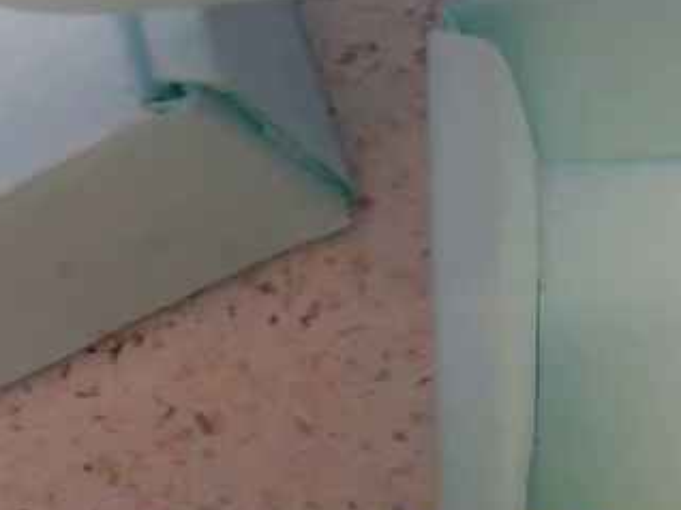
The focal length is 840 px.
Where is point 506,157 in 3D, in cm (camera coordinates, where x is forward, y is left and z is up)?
(7.5, -1.5, 0.9)

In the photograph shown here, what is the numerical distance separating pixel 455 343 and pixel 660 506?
4.6cm

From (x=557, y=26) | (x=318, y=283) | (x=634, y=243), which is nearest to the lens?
(x=557, y=26)

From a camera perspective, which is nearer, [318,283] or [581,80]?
[581,80]

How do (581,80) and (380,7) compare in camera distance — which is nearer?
(581,80)

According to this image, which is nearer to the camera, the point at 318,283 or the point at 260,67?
the point at 260,67

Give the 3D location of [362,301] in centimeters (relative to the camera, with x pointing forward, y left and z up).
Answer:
(11.8, -0.3, -0.6)

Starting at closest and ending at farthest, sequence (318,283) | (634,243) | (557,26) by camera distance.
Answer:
1. (557,26)
2. (634,243)
3. (318,283)

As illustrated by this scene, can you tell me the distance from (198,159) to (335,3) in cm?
4.8

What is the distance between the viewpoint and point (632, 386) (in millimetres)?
98

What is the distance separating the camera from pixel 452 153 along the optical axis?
71mm

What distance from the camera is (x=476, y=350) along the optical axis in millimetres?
68

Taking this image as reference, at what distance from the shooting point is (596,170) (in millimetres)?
104

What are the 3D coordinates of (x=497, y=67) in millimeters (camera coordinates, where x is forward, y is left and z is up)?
(74, -14, 17)

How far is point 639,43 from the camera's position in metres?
0.078

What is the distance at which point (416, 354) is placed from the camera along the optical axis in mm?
113

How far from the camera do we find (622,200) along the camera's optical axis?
10.2 centimetres

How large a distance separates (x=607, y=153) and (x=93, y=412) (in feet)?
0.277

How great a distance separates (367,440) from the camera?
11.4 cm

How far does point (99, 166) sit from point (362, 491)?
0.178ft

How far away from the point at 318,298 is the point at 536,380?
0.035 m

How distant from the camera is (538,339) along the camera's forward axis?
10.4cm
